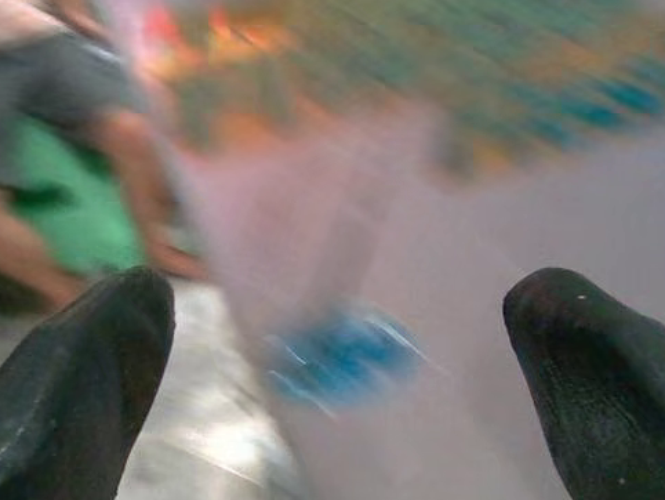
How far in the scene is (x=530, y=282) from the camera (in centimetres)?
9.9

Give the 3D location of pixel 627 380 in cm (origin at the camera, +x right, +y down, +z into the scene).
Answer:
(3.7, 1.6, 7.2)

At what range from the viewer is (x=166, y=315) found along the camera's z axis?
0.10 metres

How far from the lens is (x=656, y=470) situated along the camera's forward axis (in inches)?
2.63

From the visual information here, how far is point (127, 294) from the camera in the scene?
3.36 inches

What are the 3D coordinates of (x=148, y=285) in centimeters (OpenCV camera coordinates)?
(-3.1, 0.6, 9.3)

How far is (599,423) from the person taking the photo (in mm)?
78

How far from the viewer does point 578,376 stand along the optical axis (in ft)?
0.27

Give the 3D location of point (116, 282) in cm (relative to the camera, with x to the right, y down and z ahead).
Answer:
(-3.4, 0.5, 8.7)

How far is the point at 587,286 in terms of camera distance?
90 mm

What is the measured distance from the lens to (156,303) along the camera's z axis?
3.68 inches

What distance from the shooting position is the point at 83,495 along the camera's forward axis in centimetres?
6.6

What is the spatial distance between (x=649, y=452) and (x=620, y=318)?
0.02 m
